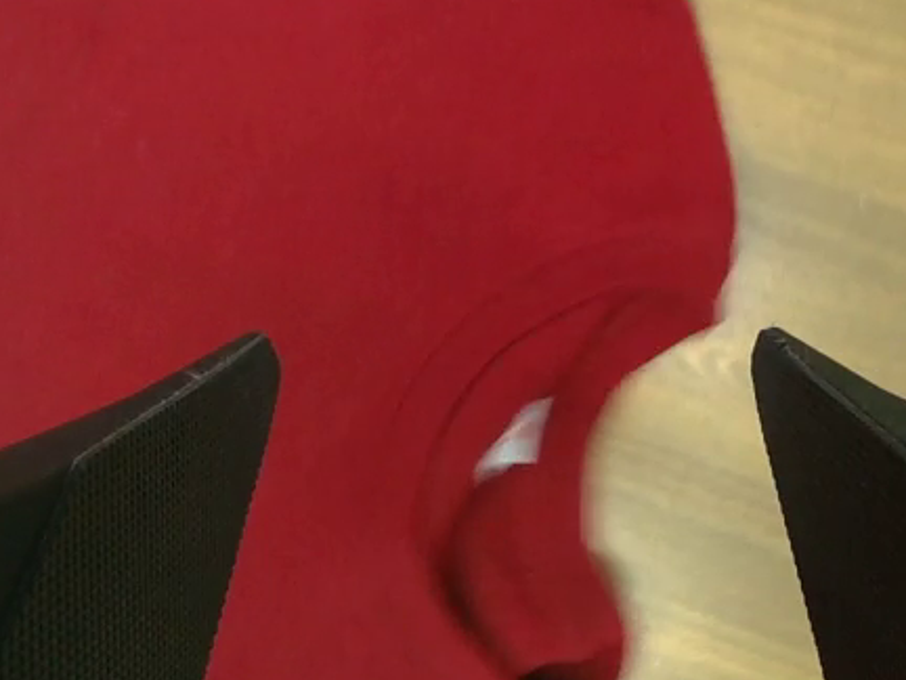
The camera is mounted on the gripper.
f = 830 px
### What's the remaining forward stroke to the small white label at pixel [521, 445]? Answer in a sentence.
Measured along the approach axis, the fingertips are short of the small white label at pixel [521, 445] by 5.7 cm.

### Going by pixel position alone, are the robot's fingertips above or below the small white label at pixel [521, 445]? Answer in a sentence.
In the image, the robot's fingertips are above the small white label at pixel [521, 445].

